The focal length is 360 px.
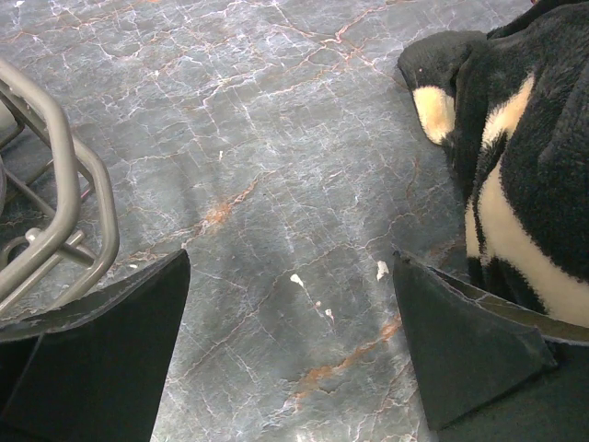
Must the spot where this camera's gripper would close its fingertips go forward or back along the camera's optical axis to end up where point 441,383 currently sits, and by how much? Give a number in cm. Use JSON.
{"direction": "back", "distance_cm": 4.8}

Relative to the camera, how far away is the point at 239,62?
0.775 ft

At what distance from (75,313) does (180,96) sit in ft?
0.567

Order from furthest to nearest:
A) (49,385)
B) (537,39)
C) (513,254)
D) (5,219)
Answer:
(5,219), (537,39), (513,254), (49,385)

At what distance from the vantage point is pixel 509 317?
0.266ft

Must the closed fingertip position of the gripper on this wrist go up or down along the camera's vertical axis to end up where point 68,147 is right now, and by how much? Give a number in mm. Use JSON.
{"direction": "up", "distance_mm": 39}

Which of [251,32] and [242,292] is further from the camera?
[251,32]

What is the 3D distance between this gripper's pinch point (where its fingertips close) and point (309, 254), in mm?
49

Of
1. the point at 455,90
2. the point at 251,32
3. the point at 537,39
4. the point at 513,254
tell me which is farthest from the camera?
the point at 251,32

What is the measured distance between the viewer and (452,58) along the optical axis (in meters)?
0.225

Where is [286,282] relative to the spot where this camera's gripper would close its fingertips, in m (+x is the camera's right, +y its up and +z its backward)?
(-0.002, -0.015, -0.042)

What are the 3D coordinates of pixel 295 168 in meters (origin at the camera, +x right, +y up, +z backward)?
(0.001, 0.031, -0.214)

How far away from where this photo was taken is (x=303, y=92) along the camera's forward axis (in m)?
0.233

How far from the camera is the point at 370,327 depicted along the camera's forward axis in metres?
0.187

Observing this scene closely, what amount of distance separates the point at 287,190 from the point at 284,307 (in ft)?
0.218

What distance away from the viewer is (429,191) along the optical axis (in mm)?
217

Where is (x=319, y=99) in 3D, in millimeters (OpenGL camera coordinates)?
(16, 79, -232)

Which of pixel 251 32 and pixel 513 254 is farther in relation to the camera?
pixel 251 32

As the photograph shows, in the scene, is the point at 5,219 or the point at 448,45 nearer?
the point at 5,219

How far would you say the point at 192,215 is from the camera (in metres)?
0.199

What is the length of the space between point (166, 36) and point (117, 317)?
0.214 m

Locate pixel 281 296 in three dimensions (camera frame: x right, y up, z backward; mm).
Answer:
(-7, -39, -189)

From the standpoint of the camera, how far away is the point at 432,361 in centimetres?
10.8

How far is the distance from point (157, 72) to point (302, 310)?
0.173 meters

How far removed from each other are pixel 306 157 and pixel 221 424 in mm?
149

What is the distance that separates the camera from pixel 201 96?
0.225 metres

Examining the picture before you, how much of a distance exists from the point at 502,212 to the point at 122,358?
0.426ft
